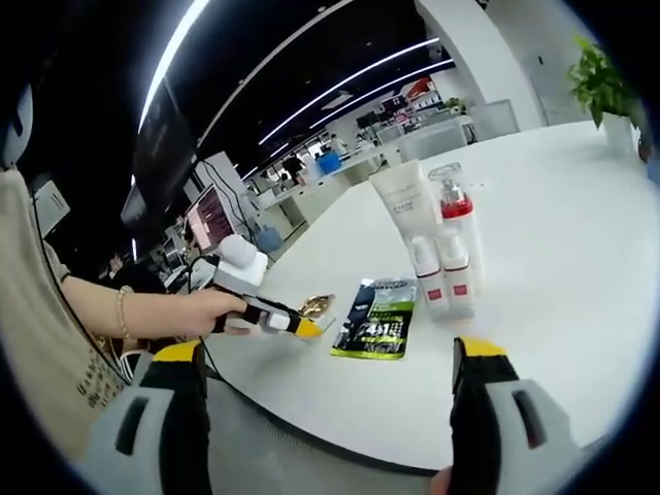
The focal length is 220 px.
measured depth of the red-collared pump bottle at (455, 211) (centimeters): 19.8
pixel (459, 354) z distance from camera (centimeters): 8.1
the red-collared pump bottle at (455, 211) / pixel (459, 354) distance (centimeters): 16.3
the gold sachet at (320, 304) distance from lens (centimeters): 41.5
the tall white tube at (405, 217) depth estimate (centimeters): 23.6
depth to the green packet at (376, 328) (centimeters): 28.6
pixel (270, 406) observed depth (centimeters): 24.3
